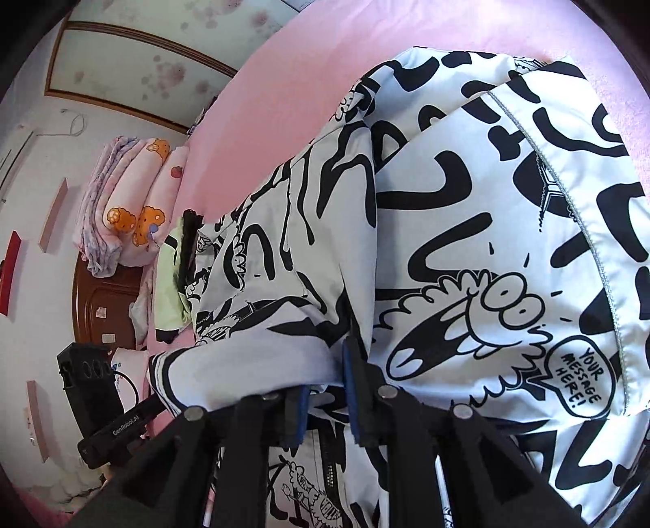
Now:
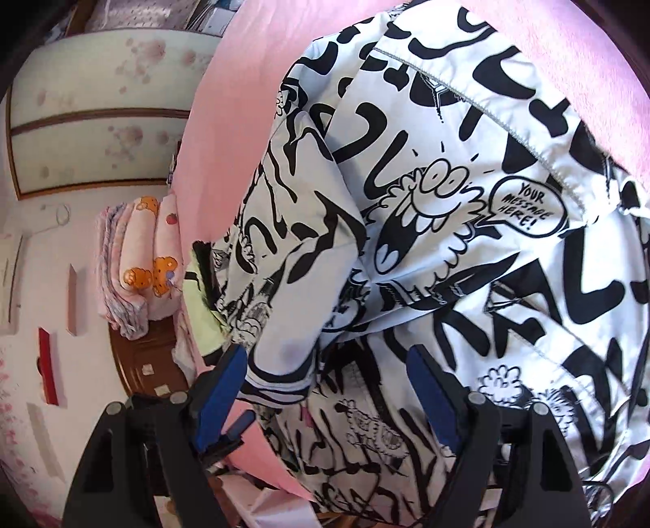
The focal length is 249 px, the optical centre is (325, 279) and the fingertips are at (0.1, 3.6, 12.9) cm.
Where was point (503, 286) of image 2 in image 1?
[513, 438]
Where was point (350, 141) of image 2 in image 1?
[411, 188]
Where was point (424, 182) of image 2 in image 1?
[489, 294]
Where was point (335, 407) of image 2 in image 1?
[279, 456]
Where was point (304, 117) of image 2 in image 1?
[363, 136]
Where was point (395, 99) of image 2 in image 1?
[492, 168]
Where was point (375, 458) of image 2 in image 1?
[306, 516]
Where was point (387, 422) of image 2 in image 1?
[332, 499]
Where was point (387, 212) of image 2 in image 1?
[430, 310]
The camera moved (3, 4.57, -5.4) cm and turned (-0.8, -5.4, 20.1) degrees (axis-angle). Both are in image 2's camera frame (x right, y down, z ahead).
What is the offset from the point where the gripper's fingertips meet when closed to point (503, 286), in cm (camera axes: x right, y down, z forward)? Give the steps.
In image 1: (513, 438)
Lens distortion: too large to triangulate
Depth ≈ 13.5 cm
Right of the camera ≈ 11.8 cm
Down from the camera ≈ 0.5 cm
From the fingertips = (right, down, depth) - fingertips = (11.8, 0.5, 13.5) - (0.1, 3.6, 12.9) = (11.7, -3.1, 0.6) cm
If I closed now, would that point be between the fingertips? no
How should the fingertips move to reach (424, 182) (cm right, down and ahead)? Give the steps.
In image 1: (489, 294)
Lens distortion: too large to triangulate
Depth ≈ 17.5 cm
Right of the camera ≈ 7.8 cm
Down from the camera ≈ -7.7 cm
From the fingertips = (right, down, depth) - fingertips = (7.8, -7.7, 17.5) - (0.1, 3.6, 12.9) = (7.7, -11.3, 4.6) cm
If I closed now, would that point be between the fingertips? no
